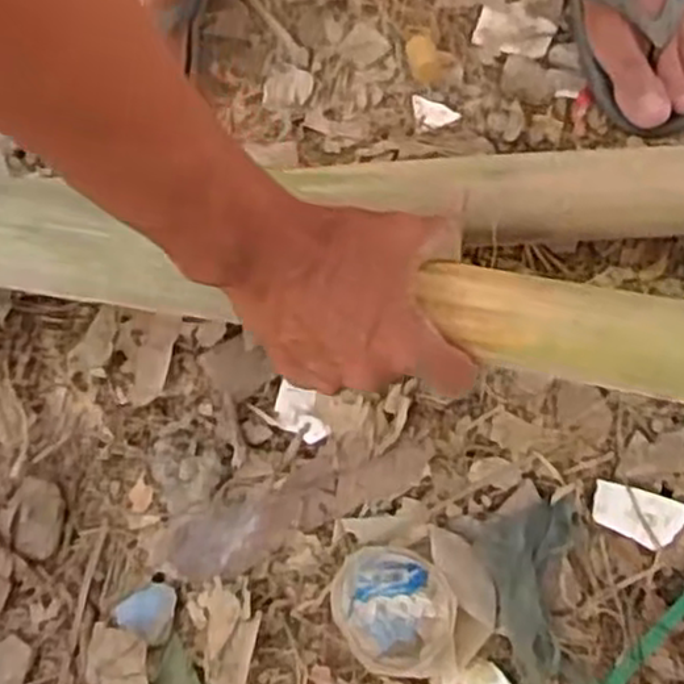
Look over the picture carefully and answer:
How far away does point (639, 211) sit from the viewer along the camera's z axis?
0.563 metres

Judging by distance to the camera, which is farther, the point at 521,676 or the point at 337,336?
the point at 521,676

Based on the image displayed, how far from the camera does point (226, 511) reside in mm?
562

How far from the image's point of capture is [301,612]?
1.794 ft

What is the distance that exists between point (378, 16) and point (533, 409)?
0.330 meters

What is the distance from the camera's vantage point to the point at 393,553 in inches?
21.40

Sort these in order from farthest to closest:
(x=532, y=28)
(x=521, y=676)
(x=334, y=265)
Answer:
(x=532, y=28)
(x=521, y=676)
(x=334, y=265)

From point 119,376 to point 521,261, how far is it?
0.275 meters

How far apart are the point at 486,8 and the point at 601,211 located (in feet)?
0.751

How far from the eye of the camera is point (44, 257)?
532 millimetres

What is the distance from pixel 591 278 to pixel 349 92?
22.5 centimetres

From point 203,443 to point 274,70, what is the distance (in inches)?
11.53

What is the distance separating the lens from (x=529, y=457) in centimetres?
57.2

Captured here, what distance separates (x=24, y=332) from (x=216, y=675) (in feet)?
0.826

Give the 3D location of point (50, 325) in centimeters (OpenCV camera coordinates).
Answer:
(-18.8, -1.0, 62.3)

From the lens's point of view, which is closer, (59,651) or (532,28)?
(59,651)

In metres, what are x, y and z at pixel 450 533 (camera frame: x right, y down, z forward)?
(0.065, 0.114, 0.550)

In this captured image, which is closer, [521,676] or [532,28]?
[521,676]

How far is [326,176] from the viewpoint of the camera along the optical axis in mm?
596

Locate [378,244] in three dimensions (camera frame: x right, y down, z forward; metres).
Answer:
(0.019, -0.050, 0.475)

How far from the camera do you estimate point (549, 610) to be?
526 millimetres

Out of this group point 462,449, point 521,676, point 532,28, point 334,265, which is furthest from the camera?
point 532,28

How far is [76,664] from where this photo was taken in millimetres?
537
